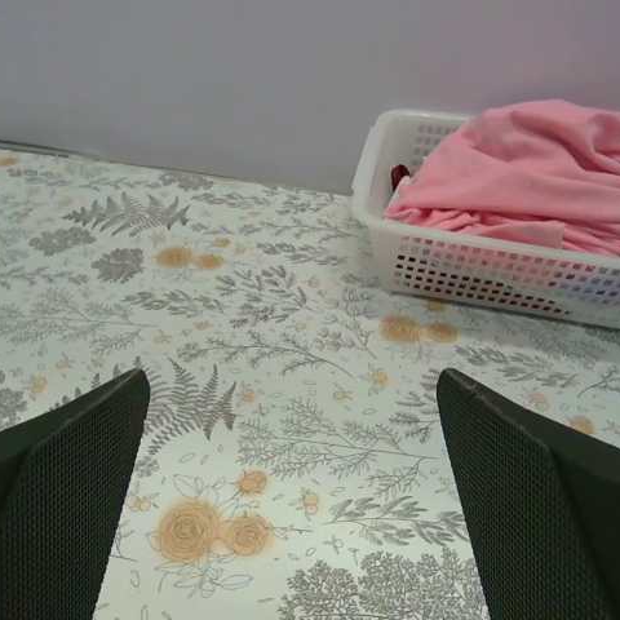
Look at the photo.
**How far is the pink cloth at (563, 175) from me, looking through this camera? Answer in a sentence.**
The distance from the camera to the pink cloth is 0.454 meters.

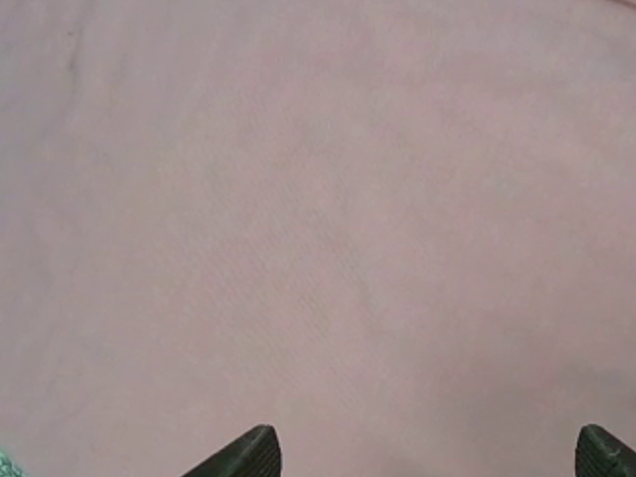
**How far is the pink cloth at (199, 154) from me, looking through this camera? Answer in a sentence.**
The distance from the camera to the pink cloth at (199, 154) is 0.258 meters.

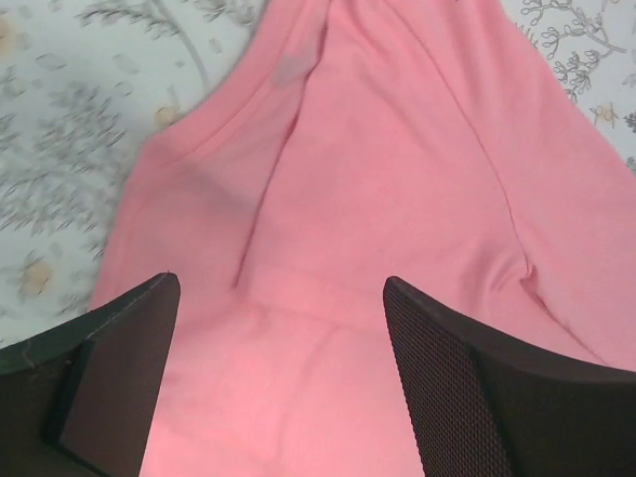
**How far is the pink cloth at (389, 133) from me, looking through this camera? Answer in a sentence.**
The distance from the camera to the pink cloth is 0.238 meters.

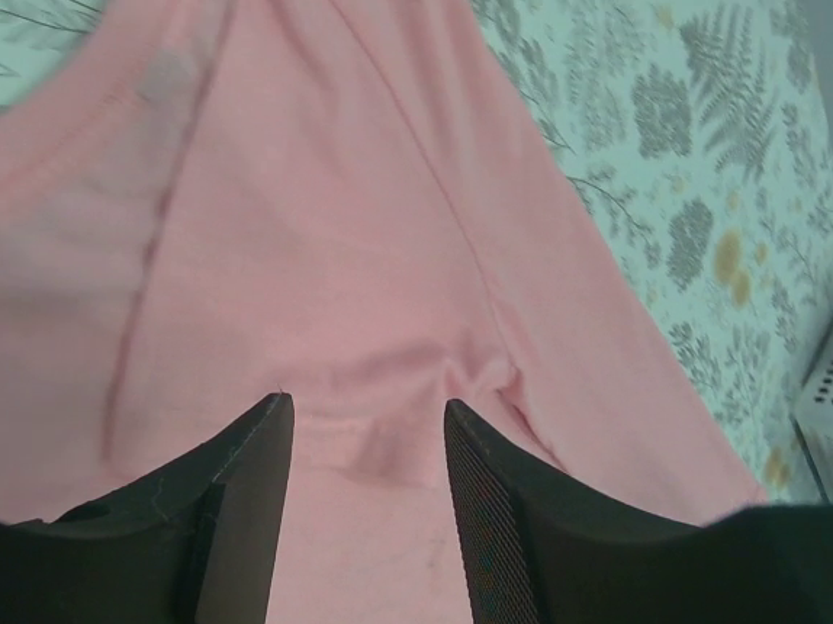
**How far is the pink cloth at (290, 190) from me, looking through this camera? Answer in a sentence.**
The distance from the camera to the pink cloth is 0.208 meters.

